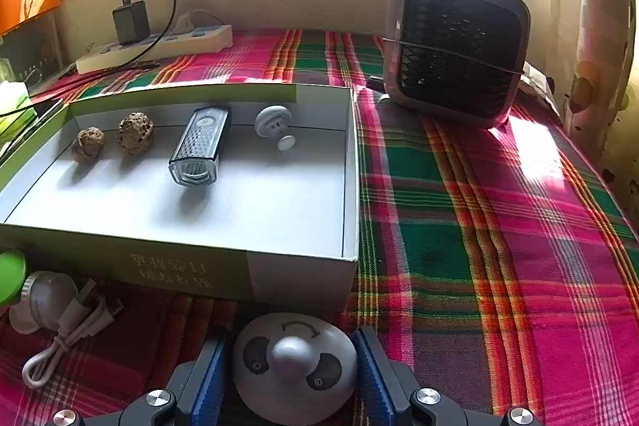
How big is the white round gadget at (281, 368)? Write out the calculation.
Real size ~ 4.2 cm
Opposite edges: (232, 364), (356, 375)
Apparent size = sqrt((356 - 232)**2 + (375 - 364)**2) = 124 px
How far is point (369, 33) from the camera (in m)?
0.43
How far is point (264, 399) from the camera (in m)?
0.10
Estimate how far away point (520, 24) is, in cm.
14.9
